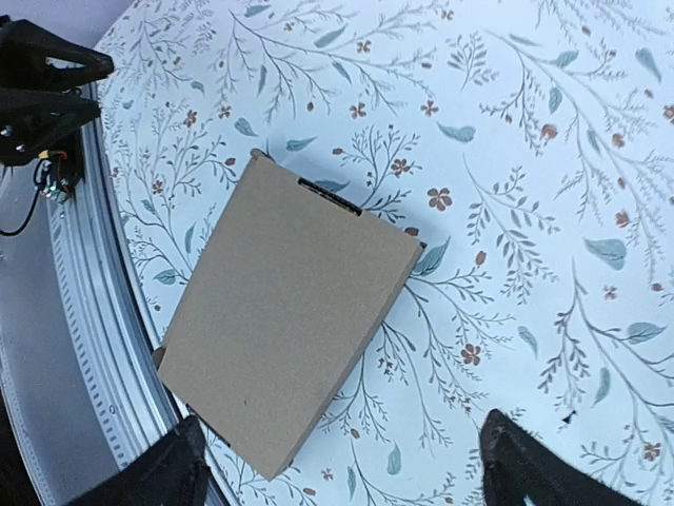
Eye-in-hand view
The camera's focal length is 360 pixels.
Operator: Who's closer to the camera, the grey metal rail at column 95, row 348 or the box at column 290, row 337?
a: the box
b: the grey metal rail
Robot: a: the box
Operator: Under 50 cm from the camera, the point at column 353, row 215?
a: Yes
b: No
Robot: a: Yes
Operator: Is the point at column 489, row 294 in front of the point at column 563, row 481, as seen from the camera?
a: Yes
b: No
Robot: b: No
